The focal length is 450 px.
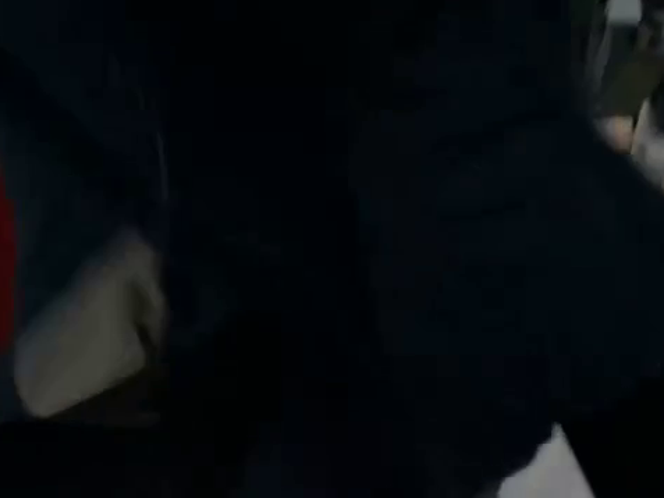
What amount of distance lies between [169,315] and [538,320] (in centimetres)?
8.1

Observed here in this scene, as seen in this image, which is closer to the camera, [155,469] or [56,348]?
[155,469]

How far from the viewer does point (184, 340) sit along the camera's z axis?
10.5 centimetres

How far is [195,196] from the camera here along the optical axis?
10.5 centimetres

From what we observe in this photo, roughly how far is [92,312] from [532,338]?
0.098 meters

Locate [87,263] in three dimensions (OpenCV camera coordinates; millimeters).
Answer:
(-57, 3, 111)

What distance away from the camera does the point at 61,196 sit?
0.114 m

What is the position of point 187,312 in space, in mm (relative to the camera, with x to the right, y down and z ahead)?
(-33, 14, 106)

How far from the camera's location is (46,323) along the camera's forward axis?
0.111 m

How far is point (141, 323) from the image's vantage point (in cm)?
10.8

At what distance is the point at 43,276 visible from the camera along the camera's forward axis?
0.112 metres

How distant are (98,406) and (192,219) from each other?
5.0 centimetres

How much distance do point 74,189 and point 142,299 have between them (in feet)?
0.105

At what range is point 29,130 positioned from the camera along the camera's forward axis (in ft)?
0.371

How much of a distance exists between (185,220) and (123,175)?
20 millimetres

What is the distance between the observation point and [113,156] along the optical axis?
11.1cm

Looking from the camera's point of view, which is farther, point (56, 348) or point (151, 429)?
point (56, 348)

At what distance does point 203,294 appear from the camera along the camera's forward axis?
10.5 centimetres

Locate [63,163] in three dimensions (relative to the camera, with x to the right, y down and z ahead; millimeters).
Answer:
(-64, -20, 114)
